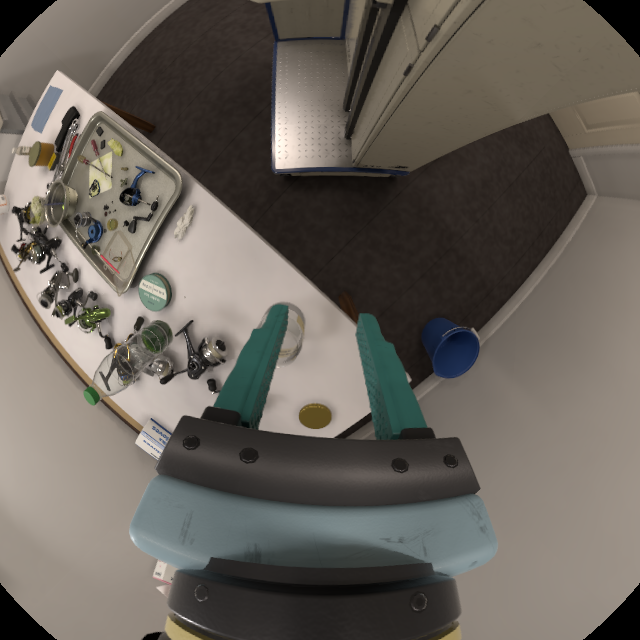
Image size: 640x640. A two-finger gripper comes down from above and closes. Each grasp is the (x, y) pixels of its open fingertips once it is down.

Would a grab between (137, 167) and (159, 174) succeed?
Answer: Yes

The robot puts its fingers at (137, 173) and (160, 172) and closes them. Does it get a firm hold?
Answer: Yes

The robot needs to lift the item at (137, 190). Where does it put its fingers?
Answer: [[144, 205], [148, 165]]

